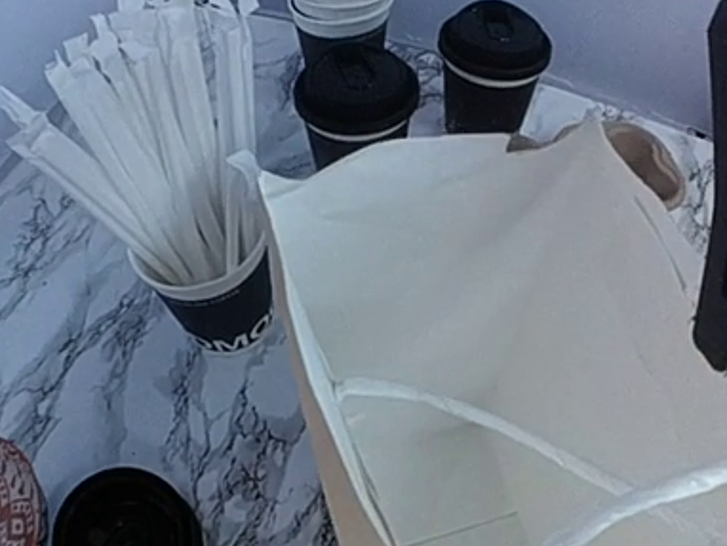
- depth to point 248,512: 387 millimetres
- point 453,21 camera depth: 478 millimetres
- point 248,512 to point 168,141 straight line: 232 millimetres
